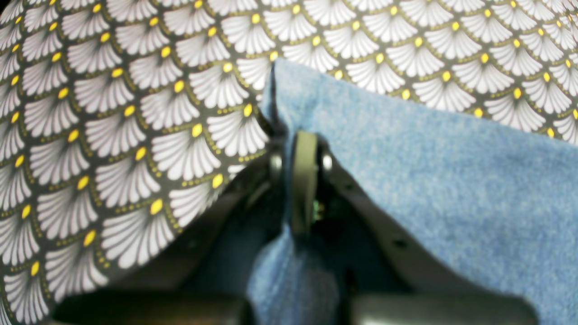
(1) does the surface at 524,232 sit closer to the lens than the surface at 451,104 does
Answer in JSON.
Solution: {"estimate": true}
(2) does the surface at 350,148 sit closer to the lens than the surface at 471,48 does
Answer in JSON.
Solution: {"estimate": true}
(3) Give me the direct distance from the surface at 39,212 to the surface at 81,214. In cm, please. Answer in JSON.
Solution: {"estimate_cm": 2.1}
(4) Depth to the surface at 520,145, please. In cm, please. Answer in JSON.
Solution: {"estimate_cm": 11.7}
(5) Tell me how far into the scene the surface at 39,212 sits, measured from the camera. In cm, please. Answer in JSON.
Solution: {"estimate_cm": 11.2}
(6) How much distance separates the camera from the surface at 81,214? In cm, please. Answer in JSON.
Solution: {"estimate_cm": 11.2}
